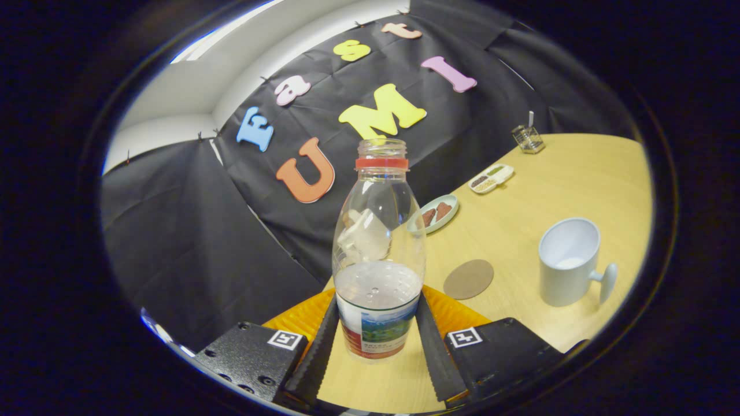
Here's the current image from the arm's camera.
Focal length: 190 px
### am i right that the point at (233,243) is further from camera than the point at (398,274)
yes

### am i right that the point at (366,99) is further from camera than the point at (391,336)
yes

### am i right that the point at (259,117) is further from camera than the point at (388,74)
yes

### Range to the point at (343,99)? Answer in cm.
76

